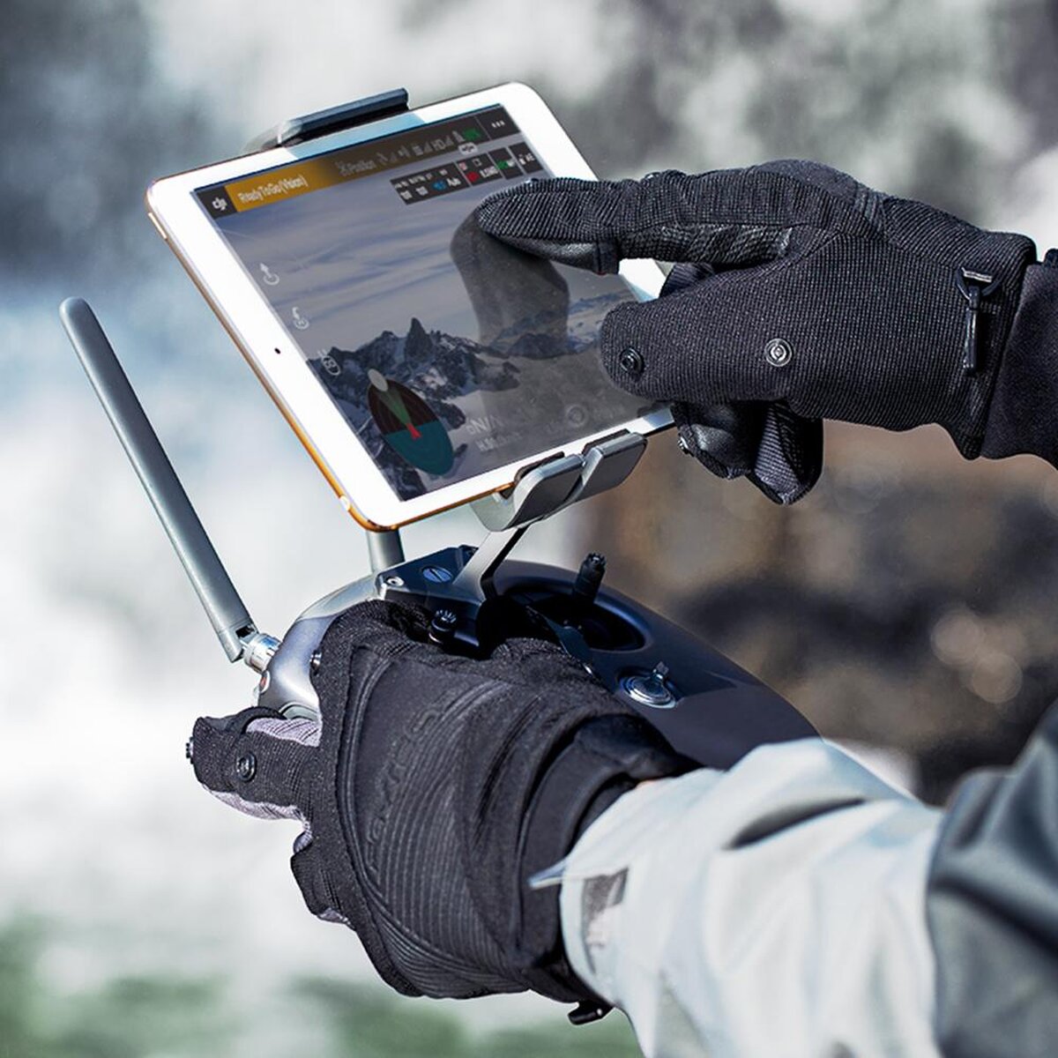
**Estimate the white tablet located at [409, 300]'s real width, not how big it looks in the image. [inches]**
Approximately 6.3 in

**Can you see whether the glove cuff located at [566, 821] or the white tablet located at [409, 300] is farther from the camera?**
The white tablet

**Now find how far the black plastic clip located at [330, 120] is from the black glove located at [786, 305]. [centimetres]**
Approximately 19.8 cm

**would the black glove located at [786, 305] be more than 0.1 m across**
Yes

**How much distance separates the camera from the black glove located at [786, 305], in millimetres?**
Approximately 837 mm

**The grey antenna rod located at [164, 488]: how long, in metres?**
Approximately 0.165 m

